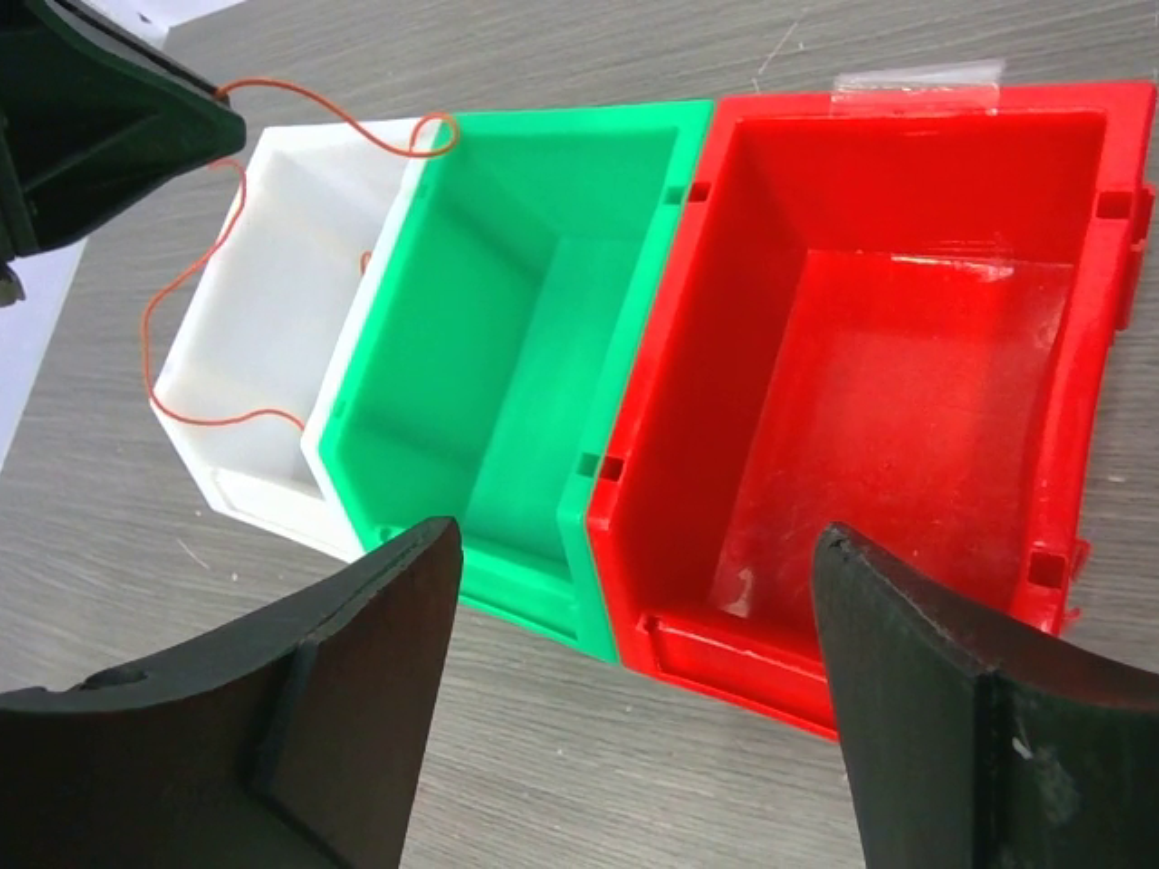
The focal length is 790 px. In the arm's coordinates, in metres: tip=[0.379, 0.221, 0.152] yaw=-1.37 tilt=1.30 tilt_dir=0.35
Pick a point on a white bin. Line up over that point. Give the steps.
White bin: at (326, 185)
Spot straight below the gripper: (822, 635)
Gap right in the picture ≈ -0.211 m
Gap up in the picture ≈ 0.223 m
Picture right, in the arm's axes = (cos(yaw), sin(yaw)) = (cos(-1.37), sin(-1.37)) = (0.199, -0.980)
Picture up, in the arm's axes = (-sin(yaw), cos(yaw)) = (0.980, 0.199)
Move = gap right · picture right + gap up · picture up = -0.211 · (0.199, -0.980) + 0.223 · (0.980, 0.199) = (0.177, 0.251) m
Goal = tip + move = (0.379, 0.221) + (0.177, 0.251) = (0.556, 0.472) m
Distance to move = √(0.177² + 0.251²) = 0.307 m
Already lined up (within 0.02 m)? 0.307 ≥ 0.02, so no
